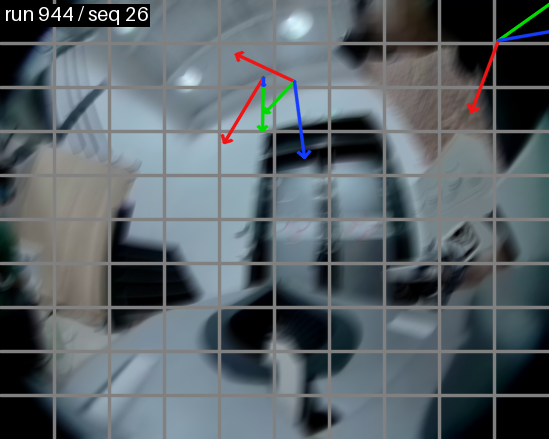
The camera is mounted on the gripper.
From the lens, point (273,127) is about 2.25 m away.
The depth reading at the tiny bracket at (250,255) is 1.60 m.
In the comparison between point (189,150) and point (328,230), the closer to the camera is point (328,230).
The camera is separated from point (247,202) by 1.94 m.
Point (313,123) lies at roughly 1.83 m from the camera.
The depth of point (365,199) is 1.46 m.
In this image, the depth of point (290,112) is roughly 2.22 m.
